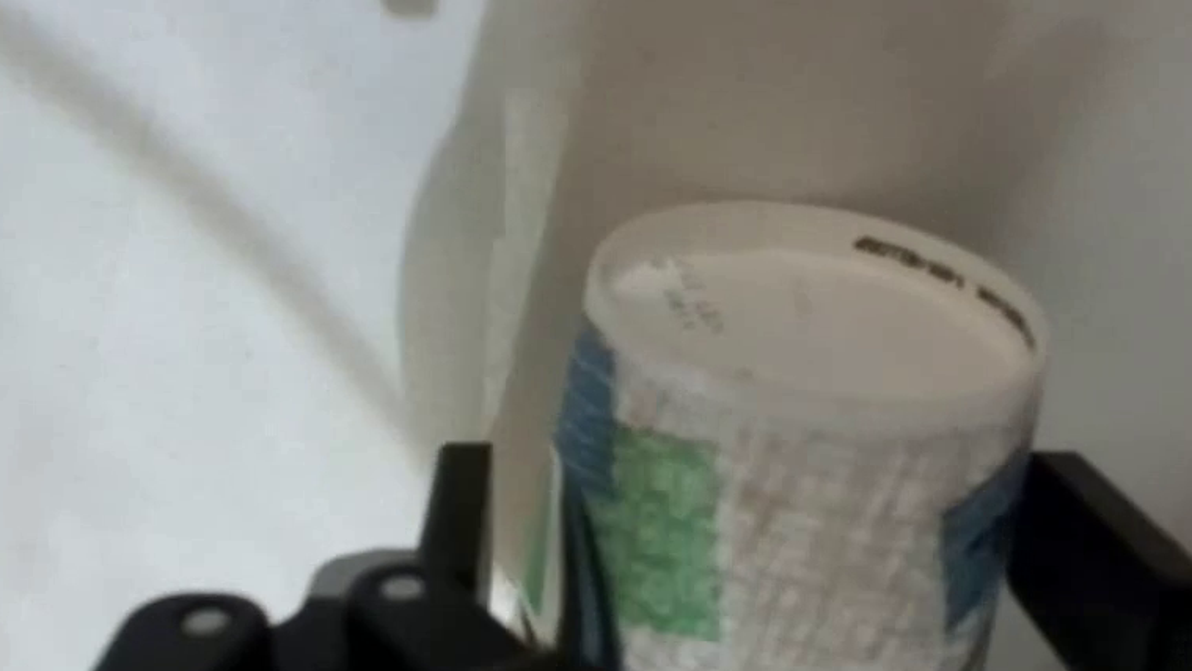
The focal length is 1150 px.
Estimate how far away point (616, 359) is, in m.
0.140
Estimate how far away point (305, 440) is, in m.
0.207
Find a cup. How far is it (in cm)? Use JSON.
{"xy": [798, 564], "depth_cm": 13.3}
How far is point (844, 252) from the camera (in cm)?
16.0
